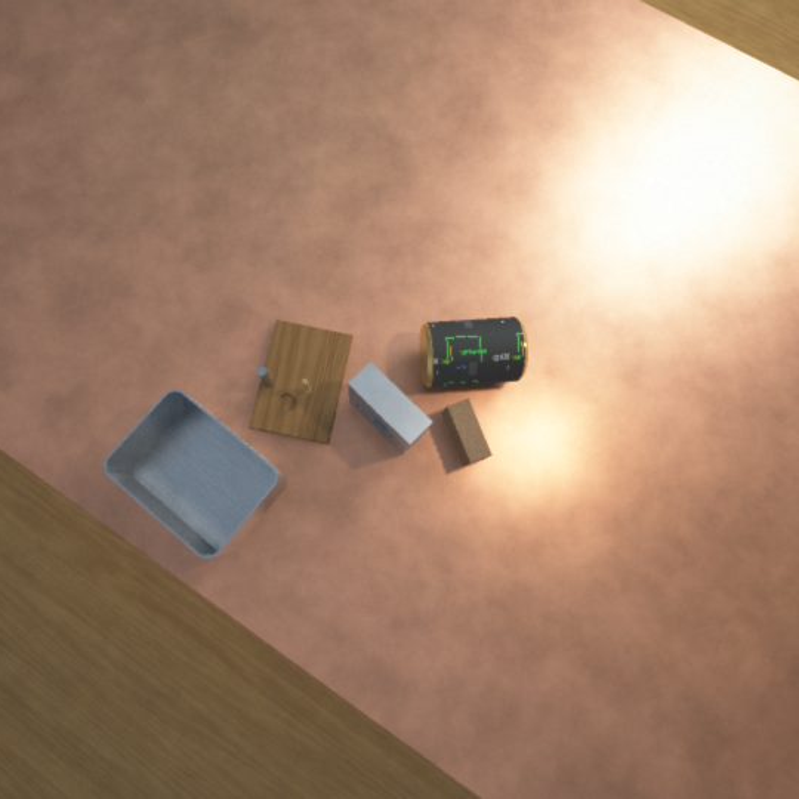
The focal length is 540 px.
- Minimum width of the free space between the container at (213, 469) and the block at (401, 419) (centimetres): 11.3 cm
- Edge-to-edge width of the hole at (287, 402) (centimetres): 2.2 cm
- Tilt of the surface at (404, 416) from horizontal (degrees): 0 degrees
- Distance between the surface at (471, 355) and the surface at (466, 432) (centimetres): 8.5 cm
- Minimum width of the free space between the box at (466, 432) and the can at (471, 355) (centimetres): 1.7 cm
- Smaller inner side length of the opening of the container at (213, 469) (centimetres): 10.9 cm
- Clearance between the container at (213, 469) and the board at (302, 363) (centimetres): 1.6 cm
